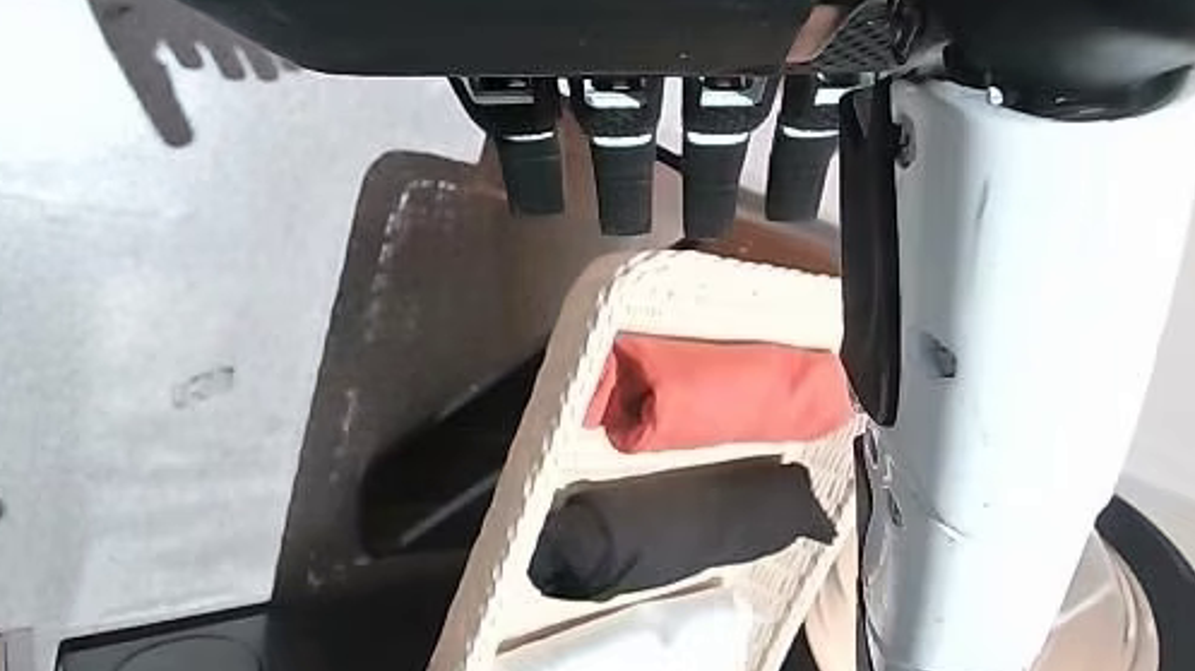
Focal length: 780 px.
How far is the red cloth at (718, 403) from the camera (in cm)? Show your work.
Actual span ≈ 5.9 cm
Edges: (718, 342), (718, 443)
Span in pixels = 443 − 342 = 101 px
Distance from the camera = focal length × actual span / span in pixels = 780 × 5.9 / 101 = 45.6 cm
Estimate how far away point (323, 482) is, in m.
0.674
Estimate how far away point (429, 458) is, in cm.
66.7
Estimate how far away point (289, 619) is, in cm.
65.3
